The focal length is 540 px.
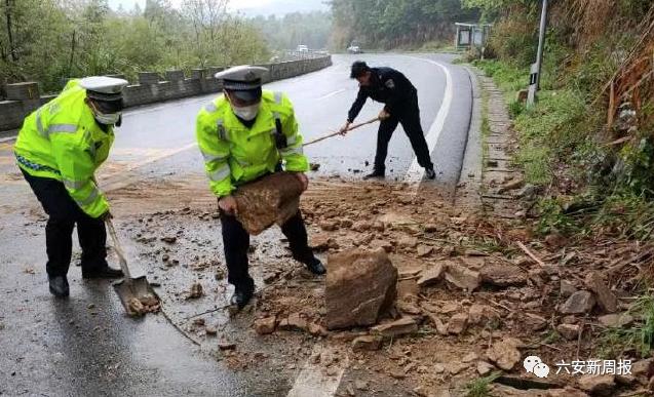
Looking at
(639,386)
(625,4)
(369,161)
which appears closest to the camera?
(639,386)

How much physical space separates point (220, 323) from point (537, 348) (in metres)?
1.90

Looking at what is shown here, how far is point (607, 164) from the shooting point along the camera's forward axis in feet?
16.5

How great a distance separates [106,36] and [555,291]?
17.4 meters

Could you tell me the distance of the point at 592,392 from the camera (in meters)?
2.60

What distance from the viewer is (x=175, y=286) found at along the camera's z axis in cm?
396

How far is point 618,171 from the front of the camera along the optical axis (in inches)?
184

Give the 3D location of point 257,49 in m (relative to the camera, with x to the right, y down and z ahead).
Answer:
(-3.75, -8.00, 29.06)

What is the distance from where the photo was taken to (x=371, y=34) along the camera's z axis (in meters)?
74.2

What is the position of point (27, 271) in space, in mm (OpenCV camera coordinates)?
(-2330, 567, 4203)

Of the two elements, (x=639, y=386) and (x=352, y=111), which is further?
(x=352, y=111)

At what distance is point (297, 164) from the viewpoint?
367cm

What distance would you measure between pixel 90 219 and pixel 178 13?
2366cm

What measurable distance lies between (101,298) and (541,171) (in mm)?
4707

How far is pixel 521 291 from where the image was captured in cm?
353

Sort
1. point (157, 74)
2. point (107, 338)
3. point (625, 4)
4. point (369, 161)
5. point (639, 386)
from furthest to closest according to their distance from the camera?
point (157, 74) > point (369, 161) > point (625, 4) > point (107, 338) > point (639, 386)

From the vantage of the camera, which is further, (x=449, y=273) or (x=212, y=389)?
(x=449, y=273)

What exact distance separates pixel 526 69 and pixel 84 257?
17.5m

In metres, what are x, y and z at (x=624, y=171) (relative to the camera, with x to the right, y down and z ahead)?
(2.50, -0.22, 4.54)

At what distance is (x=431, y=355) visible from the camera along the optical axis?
3.01 meters

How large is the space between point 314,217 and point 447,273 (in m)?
1.84

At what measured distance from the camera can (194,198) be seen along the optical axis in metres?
5.91
